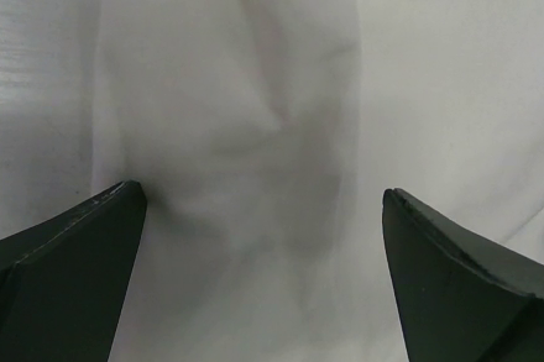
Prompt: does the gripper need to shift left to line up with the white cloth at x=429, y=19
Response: No.

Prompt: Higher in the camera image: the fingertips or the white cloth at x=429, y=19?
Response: The white cloth at x=429, y=19.

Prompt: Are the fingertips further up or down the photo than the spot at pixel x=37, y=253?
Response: Up.

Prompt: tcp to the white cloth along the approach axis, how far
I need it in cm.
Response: 7.2 centimeters.

